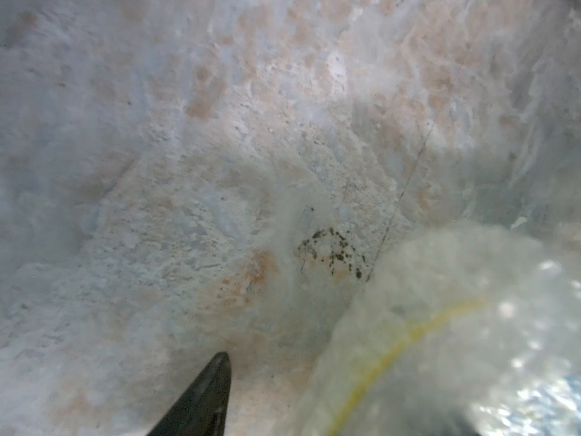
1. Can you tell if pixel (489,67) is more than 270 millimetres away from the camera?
No.
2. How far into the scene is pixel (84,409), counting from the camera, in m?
About 0.093 metres.
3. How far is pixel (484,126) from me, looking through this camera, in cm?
I'd say 11.1 centimetres.
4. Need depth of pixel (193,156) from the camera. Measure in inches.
I'd say 3.6 inches.
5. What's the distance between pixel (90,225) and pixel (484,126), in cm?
That's roughly 16.8 centimetres.
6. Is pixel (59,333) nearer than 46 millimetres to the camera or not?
No.
